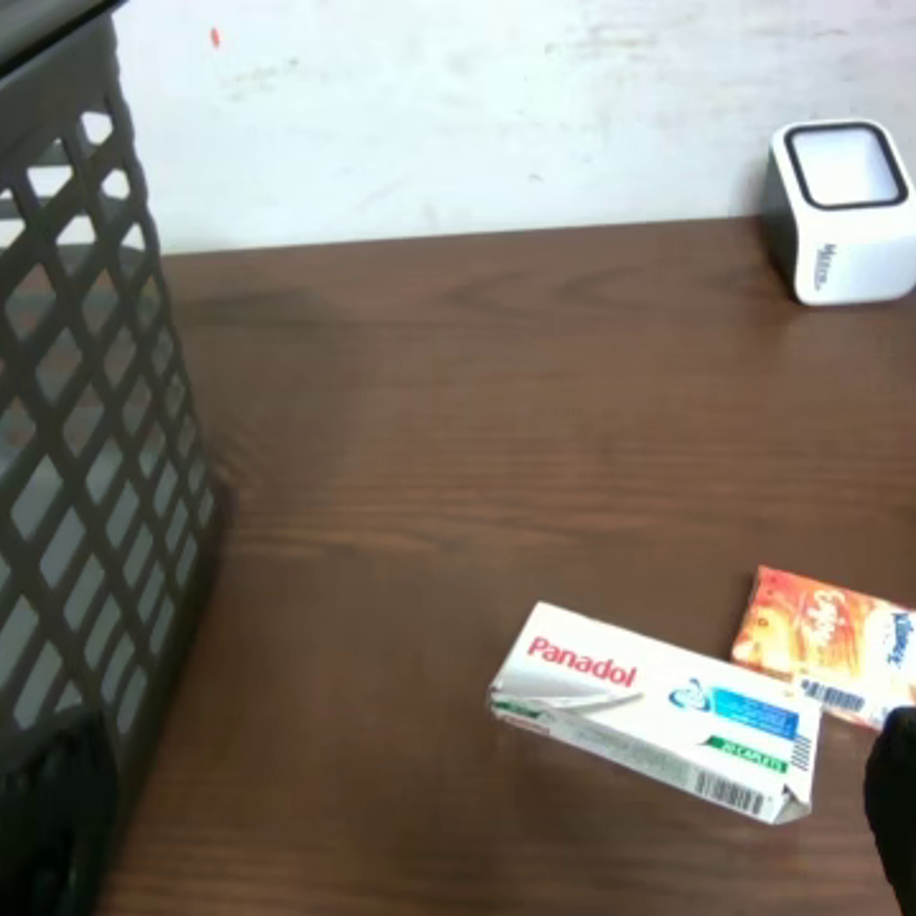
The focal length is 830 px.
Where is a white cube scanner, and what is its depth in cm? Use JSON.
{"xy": [843, 212], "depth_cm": 53.6}
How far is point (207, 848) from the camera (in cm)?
32.7
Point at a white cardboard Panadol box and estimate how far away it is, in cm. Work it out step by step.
Pixel: (683, 716)
Endpoints: (513, 651), (811, 768)
Size in pixels = √((811 − 513)² + (768 − 651)²) = 320 px
Physical size ≈ 12.5 cm
Distance = focal length × physical size / size in pixels = 830 × 12.5 / 320 = 32.4 cm
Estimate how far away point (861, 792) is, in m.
0.330
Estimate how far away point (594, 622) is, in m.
0.367
